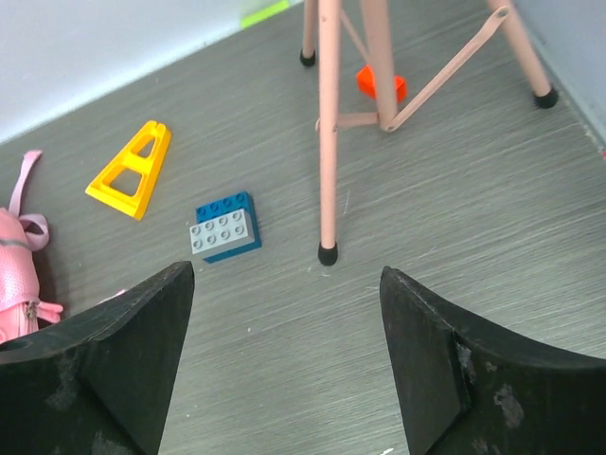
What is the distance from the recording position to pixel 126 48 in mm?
580

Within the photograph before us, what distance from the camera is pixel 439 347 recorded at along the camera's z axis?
0.298 feet

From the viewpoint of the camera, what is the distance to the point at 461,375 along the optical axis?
0.079 metres

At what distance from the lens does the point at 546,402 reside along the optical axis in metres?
0.054

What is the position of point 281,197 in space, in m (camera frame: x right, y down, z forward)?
(-0.024, -0.033, 0.460)

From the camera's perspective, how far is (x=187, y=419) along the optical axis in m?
0.401

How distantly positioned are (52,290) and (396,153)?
1.474 ft

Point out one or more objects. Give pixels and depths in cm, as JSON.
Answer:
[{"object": "pink tripod leg", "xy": [328, 142], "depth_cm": 30.9}, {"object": "grey table", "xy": [504, 246], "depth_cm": 37.8}, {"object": "blue-and-grey building brick", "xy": [224, 227], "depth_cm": 42.1}]

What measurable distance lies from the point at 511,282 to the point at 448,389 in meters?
0.321

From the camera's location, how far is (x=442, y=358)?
0.292 feet

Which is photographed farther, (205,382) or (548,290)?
(205,382)

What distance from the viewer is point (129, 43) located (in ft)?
1.882

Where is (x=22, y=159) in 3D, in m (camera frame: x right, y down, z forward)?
(-0.429, -0.104, 0.609)

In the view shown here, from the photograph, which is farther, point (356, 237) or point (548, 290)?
point (356, 237)

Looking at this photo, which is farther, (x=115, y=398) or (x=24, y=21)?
(x=24, y=21)

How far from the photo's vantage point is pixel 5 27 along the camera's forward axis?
51.2 cm

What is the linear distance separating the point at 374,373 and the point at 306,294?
99 millimetres

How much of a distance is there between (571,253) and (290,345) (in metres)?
0.267
